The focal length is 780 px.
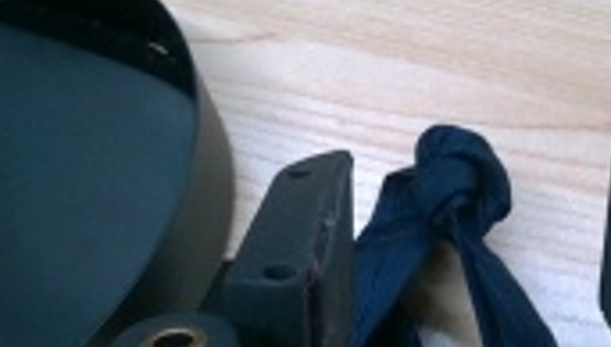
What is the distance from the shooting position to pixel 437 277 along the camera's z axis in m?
0.183

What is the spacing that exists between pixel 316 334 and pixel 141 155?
0.149m

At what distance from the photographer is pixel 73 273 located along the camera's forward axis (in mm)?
202

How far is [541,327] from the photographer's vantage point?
142 millimetres

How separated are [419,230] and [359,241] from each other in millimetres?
15

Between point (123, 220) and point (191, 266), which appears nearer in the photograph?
point (191, 266)

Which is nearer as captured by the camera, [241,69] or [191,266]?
[191,266]

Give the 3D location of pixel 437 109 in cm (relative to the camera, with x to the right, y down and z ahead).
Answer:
(3.7, -1.8, 21.3)

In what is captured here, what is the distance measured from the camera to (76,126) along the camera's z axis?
23.0 cm

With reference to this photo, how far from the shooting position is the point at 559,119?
8.00 inches

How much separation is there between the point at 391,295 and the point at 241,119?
0.274 feet

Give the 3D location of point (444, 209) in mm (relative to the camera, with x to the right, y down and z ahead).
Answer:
(29, 7, 160)

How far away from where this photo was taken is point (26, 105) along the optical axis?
239mm

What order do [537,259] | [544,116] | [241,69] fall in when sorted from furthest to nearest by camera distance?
[241,69] → [544,116] → [537,259]

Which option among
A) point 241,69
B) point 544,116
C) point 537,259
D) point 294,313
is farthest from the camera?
point 241,69

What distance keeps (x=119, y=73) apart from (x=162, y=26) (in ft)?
0.084

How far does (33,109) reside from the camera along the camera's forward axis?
0.779ft

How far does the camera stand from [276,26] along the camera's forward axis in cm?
24.3

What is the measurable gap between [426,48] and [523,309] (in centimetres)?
10.5

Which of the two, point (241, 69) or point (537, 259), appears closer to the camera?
point (537, 259)

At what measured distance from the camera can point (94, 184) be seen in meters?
0.217

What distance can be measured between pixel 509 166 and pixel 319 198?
0.381 feet

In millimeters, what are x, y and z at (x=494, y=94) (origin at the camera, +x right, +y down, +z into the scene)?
(53, -22, 212)
